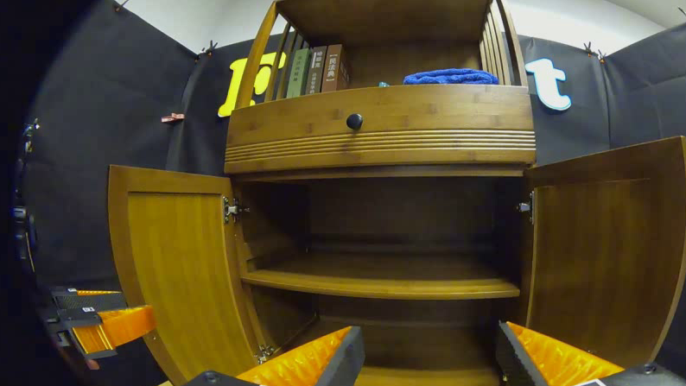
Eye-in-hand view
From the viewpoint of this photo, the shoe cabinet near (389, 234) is 12.3 inches away.
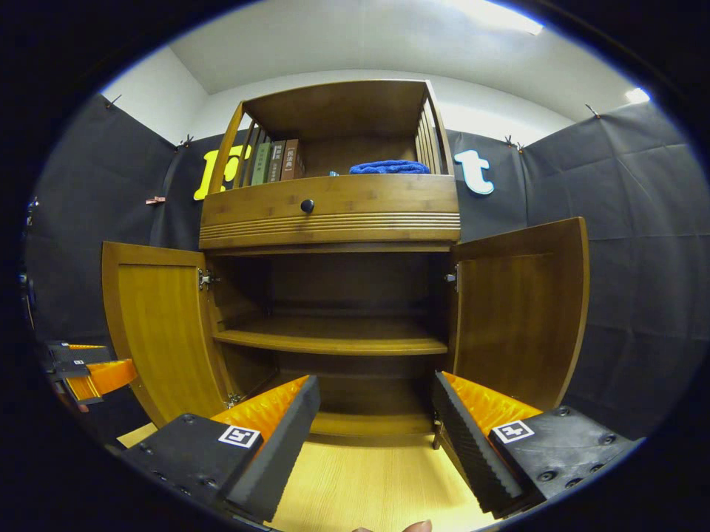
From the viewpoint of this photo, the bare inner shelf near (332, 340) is 7.6 inches away.
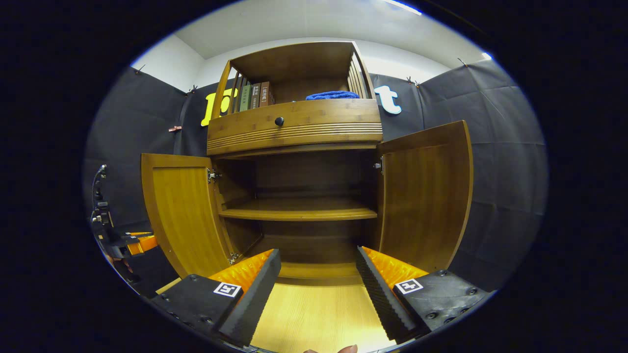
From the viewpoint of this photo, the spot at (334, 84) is 11.5 inches away.
